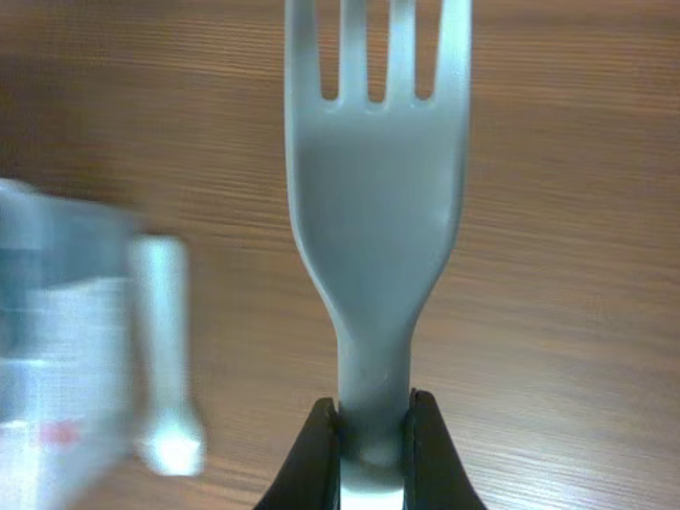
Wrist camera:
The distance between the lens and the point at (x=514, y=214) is 26.2 cm.
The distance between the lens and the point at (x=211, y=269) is 29.5 cm.
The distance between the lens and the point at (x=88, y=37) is 29.7 cm.
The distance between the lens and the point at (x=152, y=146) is 29.6 cm.
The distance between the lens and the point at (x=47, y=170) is 30.9 cm.
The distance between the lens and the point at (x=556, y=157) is 25.6 cm.
